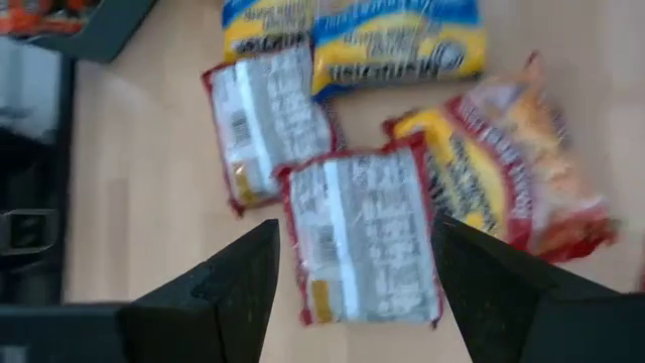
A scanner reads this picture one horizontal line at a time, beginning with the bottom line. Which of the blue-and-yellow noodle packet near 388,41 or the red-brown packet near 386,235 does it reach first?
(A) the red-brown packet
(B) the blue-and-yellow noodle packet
A
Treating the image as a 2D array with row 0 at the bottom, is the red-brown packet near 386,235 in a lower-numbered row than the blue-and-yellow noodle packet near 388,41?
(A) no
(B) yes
B
